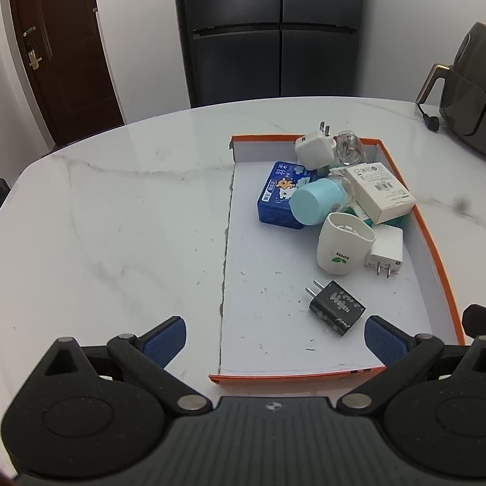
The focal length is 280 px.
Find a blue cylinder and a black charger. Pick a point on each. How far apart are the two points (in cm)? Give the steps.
Blue cylinder: pixel (314, 202), depth ≈ 27.1 cm
Black charger: pixel (335, 307), depth ≈ 25.9 cm
Offset across the image ≈ 10.3 cm
Depth offset = 27.1 − 25.9 = 1.2 cm
Straight-line distance = √(offset across the image² + depth offset²) = √(10.3² + 1.2²) = 10.4 cm
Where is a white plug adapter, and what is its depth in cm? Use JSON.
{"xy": [385, 252], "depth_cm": 28.8}
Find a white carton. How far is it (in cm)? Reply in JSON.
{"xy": [382, 190], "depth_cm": 29.9}
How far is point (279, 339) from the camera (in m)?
0.261
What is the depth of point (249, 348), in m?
0.255
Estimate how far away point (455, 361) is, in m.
0.081
